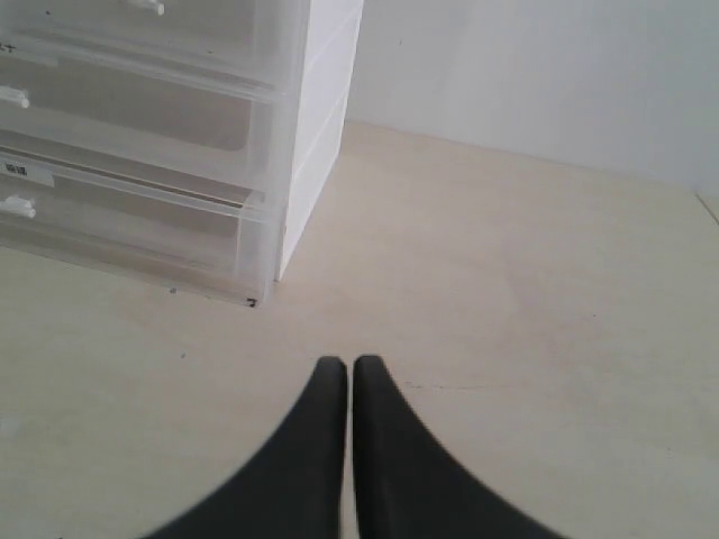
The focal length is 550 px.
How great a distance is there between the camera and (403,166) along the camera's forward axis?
600 millimetres

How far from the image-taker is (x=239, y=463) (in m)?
0.28

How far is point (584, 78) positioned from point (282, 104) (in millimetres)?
423

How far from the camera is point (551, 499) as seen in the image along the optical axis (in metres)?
0.30

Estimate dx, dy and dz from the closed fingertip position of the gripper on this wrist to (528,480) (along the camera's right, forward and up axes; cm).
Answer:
(9.4, 18.5, -9.6)

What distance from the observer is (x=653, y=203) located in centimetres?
62.6

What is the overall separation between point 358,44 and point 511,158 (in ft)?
0.73

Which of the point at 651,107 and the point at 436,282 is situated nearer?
the point at 436,282

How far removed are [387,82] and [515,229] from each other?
241mm

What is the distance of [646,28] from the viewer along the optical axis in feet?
1.90

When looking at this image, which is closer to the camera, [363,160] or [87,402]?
[87,402]

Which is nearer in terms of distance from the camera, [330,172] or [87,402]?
[87,402]

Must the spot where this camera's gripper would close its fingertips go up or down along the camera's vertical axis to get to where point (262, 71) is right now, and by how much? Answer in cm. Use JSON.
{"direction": "up", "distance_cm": 13.1}

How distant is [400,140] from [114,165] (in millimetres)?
360

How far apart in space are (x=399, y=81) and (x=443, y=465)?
0.61m

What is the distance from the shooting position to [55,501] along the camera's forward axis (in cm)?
25.4

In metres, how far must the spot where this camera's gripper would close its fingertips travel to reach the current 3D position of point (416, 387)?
0.24

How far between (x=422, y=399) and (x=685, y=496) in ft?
0.51

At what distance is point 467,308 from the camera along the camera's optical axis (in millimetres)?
419

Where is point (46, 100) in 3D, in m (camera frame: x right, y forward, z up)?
(-0.195, 0.350, 0.091)

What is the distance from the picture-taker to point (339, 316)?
0.39 m

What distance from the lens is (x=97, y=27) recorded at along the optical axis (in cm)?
31.7

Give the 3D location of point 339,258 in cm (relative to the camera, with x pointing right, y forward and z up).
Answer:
(-1.5, 44.2, -1.1)

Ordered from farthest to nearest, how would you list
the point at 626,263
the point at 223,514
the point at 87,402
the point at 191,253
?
the point at 626,263, the point at 191,253, the point at 87,402, the point at 223,514

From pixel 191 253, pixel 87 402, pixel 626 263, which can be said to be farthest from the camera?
pixel 626 263

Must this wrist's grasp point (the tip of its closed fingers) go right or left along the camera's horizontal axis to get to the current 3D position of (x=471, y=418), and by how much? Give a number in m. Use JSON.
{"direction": "right", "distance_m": 0.068}

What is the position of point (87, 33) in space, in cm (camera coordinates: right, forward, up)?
(-15.5, 31.9, 12.1)
